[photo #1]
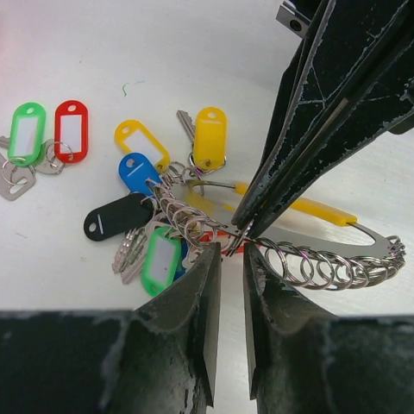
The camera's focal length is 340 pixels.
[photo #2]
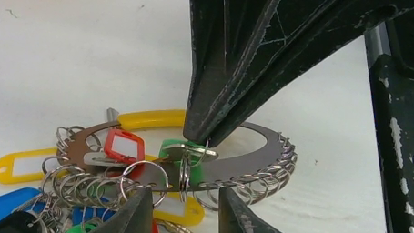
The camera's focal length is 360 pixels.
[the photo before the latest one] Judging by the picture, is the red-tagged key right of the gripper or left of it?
Left.
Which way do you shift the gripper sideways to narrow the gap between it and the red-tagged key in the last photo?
Left.
